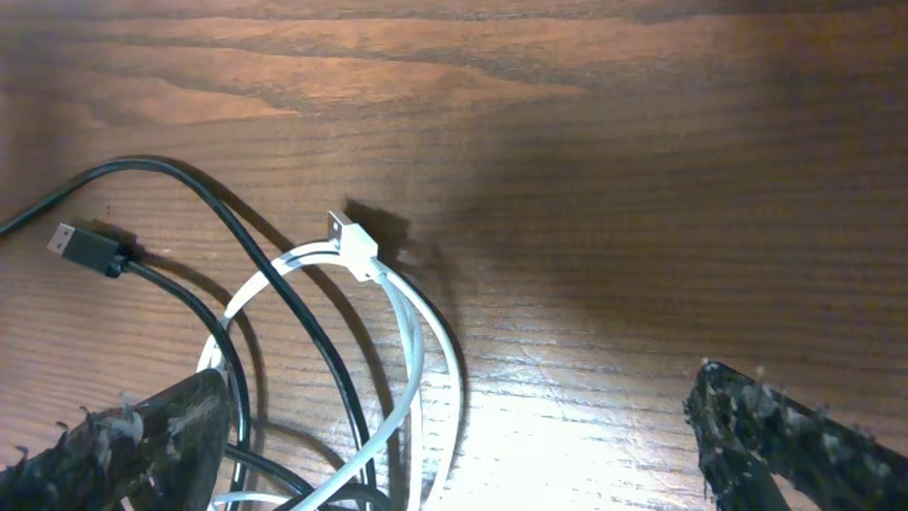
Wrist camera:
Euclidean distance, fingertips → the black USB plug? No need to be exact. 7 inches
